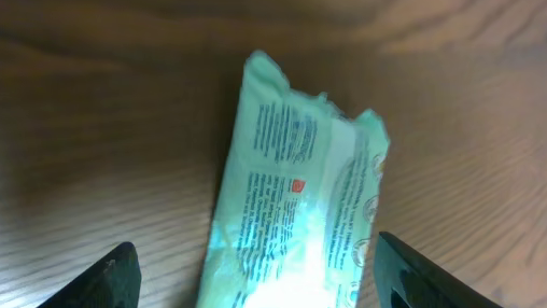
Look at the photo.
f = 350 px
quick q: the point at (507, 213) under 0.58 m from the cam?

yes

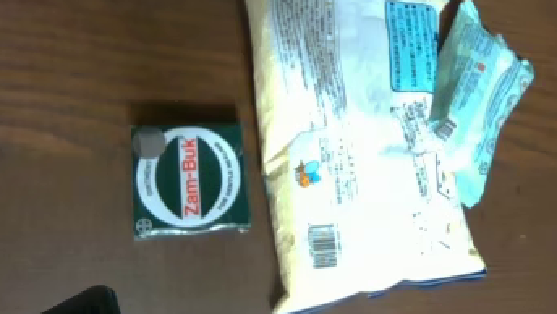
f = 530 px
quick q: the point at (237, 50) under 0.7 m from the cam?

yes

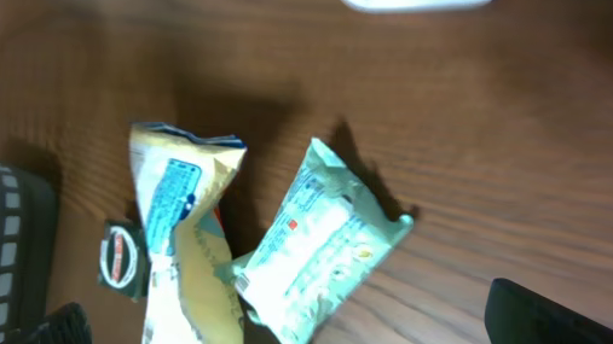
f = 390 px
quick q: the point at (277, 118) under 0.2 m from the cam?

no

